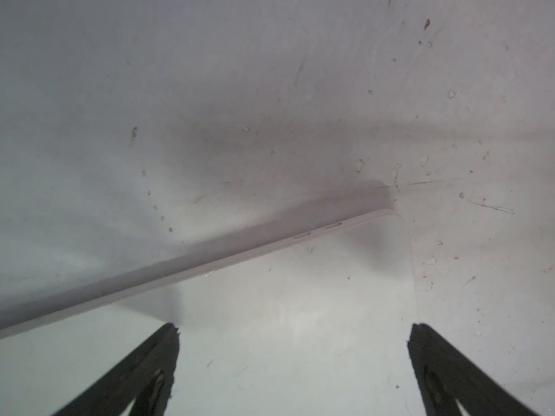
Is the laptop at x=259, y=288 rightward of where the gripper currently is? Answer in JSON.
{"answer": false}
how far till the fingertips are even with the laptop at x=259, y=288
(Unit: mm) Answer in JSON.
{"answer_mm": 22}
